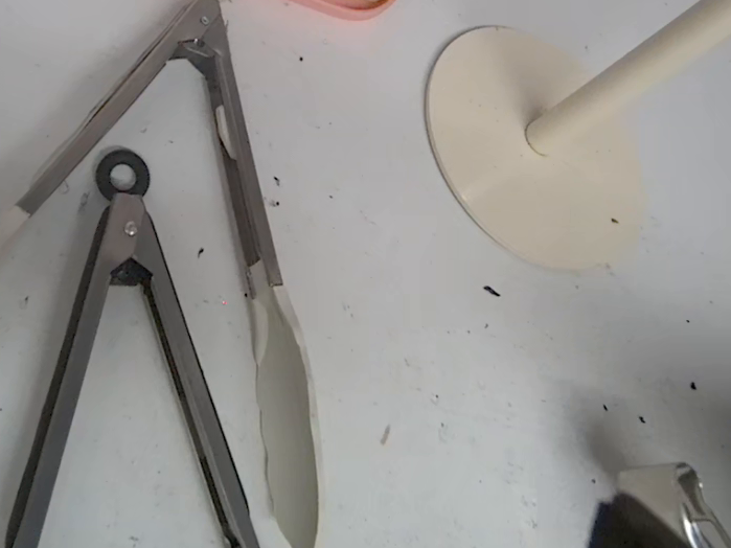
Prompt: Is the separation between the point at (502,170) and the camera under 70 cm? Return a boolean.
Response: True

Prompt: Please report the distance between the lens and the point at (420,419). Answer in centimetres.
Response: 33.6 cm

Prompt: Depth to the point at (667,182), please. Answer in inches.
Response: 18.2 in

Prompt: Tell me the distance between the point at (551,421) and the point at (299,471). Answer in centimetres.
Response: 14.1 cm

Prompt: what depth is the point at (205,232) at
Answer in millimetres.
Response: 308 mm

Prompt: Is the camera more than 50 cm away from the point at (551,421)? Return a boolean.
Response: False

